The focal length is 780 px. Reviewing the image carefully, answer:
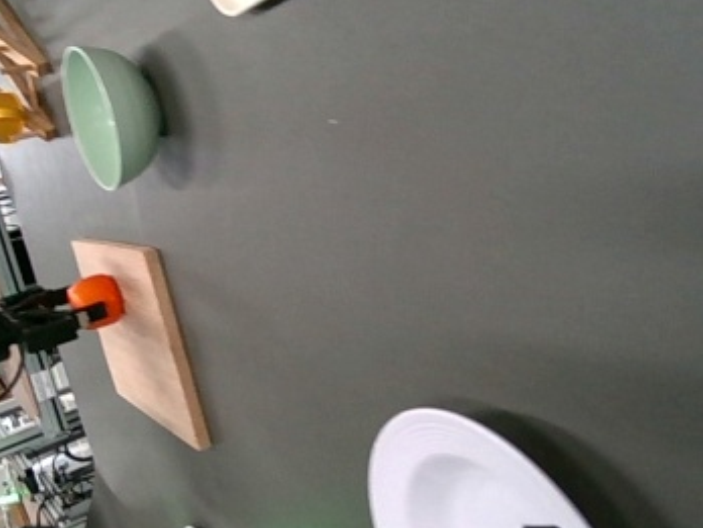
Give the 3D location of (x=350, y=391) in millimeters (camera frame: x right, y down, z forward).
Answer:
(-1, 94, 577)

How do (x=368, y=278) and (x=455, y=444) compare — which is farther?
(x=368, y=278)

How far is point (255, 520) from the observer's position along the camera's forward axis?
0.85 meters

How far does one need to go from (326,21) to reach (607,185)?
0.21m

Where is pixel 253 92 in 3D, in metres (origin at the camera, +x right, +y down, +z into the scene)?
(-0.071, -0.124, 0.564)

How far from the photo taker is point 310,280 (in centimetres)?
57.6

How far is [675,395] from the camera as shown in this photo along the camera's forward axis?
1.100 ft

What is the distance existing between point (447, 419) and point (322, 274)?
0.17 meters

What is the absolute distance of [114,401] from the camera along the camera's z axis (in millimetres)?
1267

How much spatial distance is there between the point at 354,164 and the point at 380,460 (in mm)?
186

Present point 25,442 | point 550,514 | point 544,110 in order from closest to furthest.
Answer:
point 544,110 < point 550,514 < point 25,442

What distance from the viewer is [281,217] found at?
58.4cm

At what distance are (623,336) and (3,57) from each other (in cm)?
102.5

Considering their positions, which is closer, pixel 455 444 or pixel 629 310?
pixel 629 310

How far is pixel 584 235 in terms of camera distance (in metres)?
0.35

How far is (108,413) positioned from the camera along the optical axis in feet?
4.41

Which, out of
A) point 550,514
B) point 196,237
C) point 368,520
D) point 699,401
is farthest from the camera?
point 196,237

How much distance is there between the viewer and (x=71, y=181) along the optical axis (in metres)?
1.06

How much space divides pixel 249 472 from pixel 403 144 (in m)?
0.49

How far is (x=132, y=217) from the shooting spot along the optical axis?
88.7 centimetres

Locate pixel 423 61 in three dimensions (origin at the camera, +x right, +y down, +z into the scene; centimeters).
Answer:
(3.7, -10.4, 40.4)

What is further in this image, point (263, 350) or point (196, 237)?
point (196, 237)

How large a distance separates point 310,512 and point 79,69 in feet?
1.54
